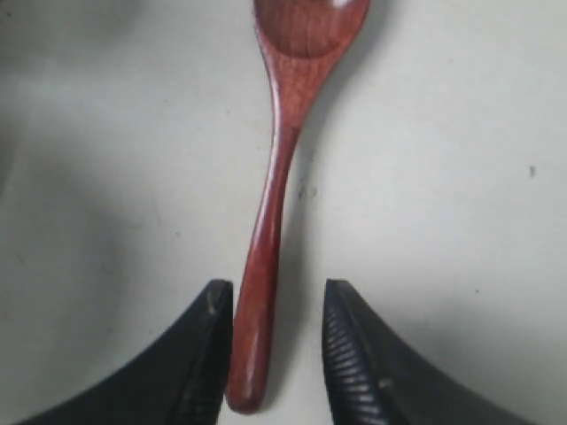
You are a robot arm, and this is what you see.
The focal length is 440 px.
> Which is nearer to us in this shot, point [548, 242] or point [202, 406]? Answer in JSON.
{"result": "point [202, 406]"}
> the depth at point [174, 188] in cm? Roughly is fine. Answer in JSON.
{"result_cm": 16}
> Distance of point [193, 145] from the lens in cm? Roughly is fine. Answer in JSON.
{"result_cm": 16}
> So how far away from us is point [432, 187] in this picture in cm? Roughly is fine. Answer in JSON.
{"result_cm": 15}
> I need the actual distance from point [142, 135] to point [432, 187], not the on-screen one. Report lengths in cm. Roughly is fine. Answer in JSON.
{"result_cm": 10}
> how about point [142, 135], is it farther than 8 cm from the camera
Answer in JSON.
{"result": true}
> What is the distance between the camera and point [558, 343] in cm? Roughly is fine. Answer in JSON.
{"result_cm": 15}
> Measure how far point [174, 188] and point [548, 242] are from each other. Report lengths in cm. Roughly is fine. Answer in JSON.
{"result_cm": 13}
